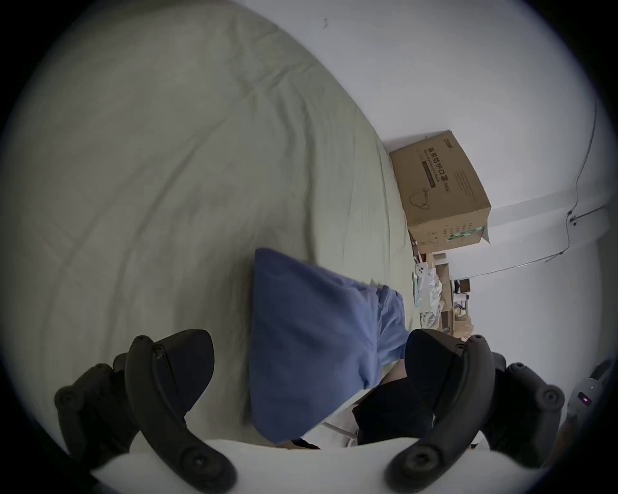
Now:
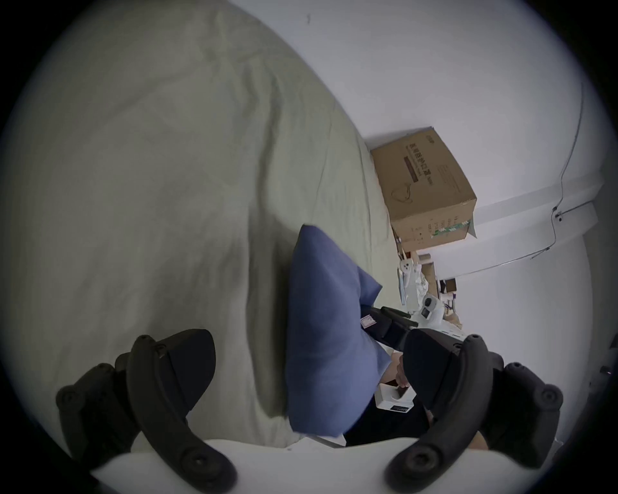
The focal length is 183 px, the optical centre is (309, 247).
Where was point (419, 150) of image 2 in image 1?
[437, 154]
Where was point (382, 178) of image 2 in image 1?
[401, 182]
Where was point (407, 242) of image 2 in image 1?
[423, 245]
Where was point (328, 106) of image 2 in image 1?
[350, 118]
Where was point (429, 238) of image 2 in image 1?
[445, 242]
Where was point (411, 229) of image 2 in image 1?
[427, 233]
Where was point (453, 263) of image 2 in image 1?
[467, 264]
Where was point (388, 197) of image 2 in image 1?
[406, 202]
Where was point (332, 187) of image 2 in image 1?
[358, 210]
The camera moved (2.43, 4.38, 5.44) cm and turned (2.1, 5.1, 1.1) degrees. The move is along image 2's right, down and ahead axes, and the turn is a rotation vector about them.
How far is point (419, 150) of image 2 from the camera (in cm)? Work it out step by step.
Match in image 1: (437, 154)
Lens distortion: too large to triangulate
Depth by eye: about 89.1 cm
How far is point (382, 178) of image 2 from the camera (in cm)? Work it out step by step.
Match in image 1: (401, 182)
Lens distortion: too large to triangulate
Depth by eye: about 99.4 cm
